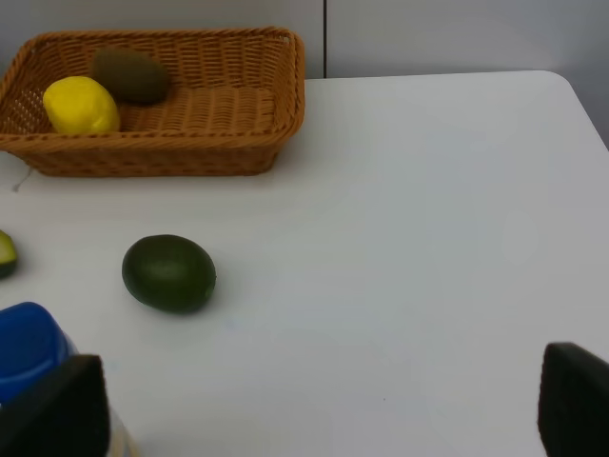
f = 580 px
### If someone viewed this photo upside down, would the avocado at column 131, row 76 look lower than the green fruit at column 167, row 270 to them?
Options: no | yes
yes

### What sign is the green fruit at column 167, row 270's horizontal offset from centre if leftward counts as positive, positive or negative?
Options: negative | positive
positive

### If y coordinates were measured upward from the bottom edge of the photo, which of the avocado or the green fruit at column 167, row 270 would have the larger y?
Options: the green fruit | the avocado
the avocado

